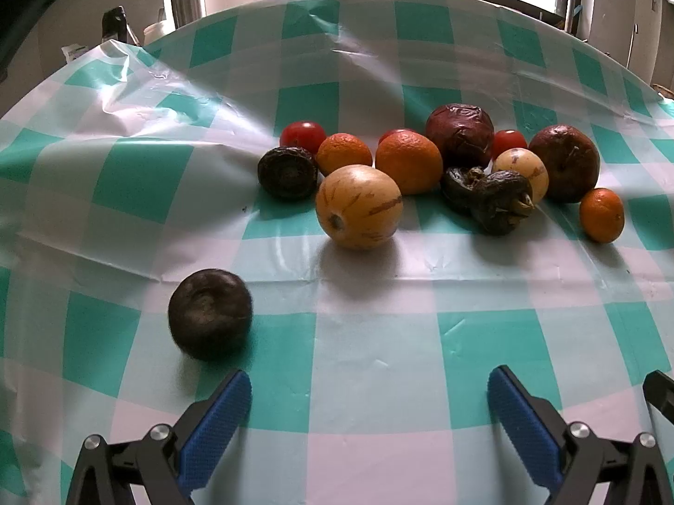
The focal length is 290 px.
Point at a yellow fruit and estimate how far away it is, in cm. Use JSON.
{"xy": [359, 201], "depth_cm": 12.9}
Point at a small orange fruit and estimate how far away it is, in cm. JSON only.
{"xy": [602, 209], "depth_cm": 15.0}
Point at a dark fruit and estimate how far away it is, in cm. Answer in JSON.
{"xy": [210, 307], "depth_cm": 10.8}
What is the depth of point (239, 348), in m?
0.12
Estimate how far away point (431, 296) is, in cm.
14.2
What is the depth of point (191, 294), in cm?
10.8
